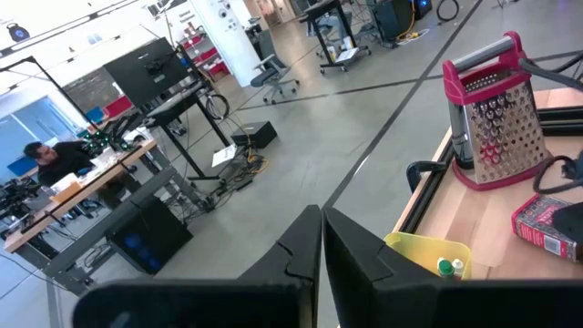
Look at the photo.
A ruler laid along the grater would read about 242 mm.
